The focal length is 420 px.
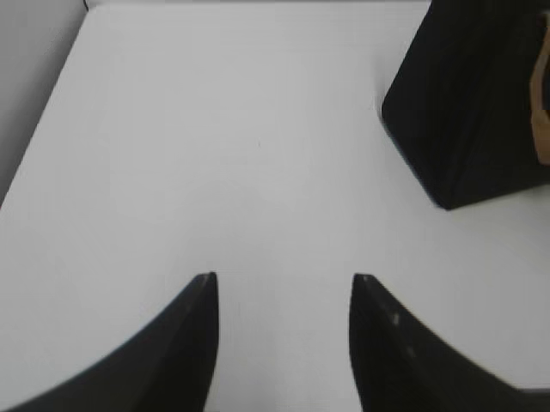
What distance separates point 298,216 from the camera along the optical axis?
444mm

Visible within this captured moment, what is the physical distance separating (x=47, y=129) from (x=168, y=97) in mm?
152

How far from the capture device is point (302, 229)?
0.434m

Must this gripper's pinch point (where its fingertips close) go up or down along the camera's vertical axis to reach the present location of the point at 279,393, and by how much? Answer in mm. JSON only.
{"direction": "down", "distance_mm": 128}

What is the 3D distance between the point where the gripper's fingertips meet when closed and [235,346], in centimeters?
26.3

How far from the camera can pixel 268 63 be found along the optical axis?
0.610 metres

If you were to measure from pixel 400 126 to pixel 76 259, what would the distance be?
0.365m

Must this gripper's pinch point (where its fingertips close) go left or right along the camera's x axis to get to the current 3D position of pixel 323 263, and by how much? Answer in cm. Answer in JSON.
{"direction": "right", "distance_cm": 4.5}

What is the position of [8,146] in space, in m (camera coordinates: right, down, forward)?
(-0.322, -0.055, 0.515)

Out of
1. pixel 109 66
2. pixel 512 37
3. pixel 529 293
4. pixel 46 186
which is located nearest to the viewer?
pixel 512 37

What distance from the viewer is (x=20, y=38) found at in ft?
1.767

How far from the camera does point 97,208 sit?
452 mm

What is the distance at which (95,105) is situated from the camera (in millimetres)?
556

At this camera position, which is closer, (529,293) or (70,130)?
(529,293)

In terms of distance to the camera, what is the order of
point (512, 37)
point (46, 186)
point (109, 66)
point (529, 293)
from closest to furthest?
point (512, 37) → point (529, 293) → point (46, 186) → point (109, 66)

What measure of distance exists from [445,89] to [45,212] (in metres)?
0.418

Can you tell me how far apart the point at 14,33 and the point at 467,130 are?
1.757ft

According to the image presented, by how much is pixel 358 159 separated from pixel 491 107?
0.158m

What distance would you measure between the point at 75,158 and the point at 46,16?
0.246 metres

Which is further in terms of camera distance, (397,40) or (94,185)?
(397,40)

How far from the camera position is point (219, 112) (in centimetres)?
54.5

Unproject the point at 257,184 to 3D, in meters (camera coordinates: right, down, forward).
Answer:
(-0.020, -0.009, 0.472)

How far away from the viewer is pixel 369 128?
52.4cm

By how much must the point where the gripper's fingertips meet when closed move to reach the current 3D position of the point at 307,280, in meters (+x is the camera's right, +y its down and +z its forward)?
(0.028, 0.052, 0.278)

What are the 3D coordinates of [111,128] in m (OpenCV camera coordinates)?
(-0.204, -0.079, 0.529)

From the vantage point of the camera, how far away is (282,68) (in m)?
0.602
